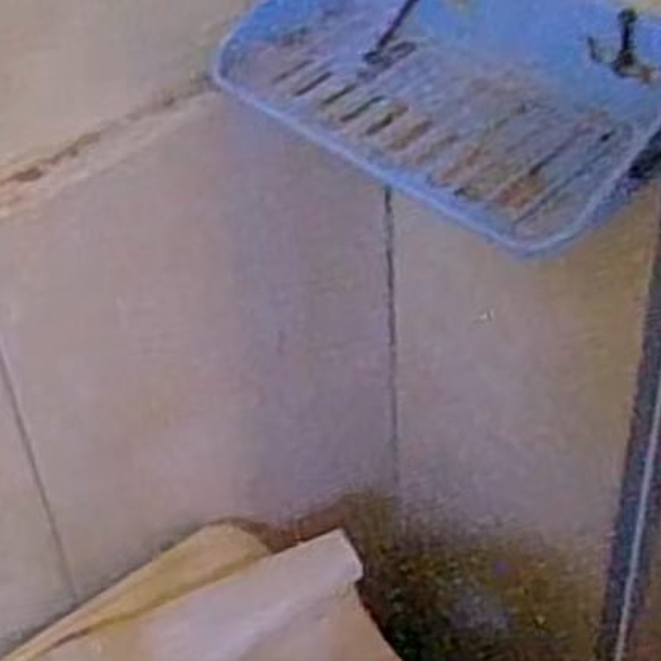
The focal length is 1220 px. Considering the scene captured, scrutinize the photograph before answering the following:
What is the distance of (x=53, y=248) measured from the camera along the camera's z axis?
22.27 inches

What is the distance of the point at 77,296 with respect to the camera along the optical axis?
0.582 metres

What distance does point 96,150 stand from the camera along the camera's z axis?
56.3 centimetres

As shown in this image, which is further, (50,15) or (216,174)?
(216,174)

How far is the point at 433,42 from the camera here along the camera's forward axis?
22.81 inches

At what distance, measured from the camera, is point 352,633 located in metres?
0.628

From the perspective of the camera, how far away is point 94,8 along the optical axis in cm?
53.9

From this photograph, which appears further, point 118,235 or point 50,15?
point 118,235

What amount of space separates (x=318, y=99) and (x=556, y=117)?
112 millimetres

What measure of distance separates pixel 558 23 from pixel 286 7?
135 millimetres

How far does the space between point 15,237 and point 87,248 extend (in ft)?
0.127

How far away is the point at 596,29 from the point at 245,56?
0.167m

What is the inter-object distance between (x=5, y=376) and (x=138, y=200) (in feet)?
0.345

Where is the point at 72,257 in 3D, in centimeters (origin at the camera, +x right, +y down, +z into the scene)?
(-12.3, -3.5, 57.5)

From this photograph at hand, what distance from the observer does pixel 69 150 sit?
55.4cm

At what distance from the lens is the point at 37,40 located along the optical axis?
52.4 centimetres

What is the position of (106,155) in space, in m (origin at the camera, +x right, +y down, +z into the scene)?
(-0.105, -0.082, 0.566)

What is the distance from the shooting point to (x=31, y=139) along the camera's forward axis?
53.8 centimetres

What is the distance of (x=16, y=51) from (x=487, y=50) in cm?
21.3

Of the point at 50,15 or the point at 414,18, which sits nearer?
the point at 50,15

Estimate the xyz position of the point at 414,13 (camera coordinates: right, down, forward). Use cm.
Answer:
(4.0, -15.1, 58.5)
